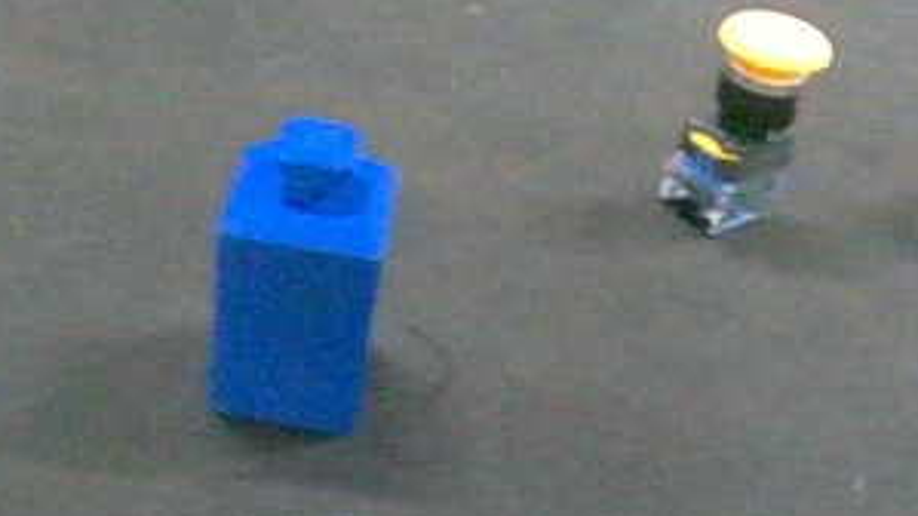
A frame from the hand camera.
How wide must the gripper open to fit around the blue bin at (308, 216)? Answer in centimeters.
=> 4.6 centimeters
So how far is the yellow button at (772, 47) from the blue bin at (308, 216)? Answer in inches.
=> 8.1 inches
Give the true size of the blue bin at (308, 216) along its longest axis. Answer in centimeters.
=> 9.3 centimeters
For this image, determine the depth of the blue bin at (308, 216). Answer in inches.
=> 13.5 inches
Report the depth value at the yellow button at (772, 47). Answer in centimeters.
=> 44.2 centimeters
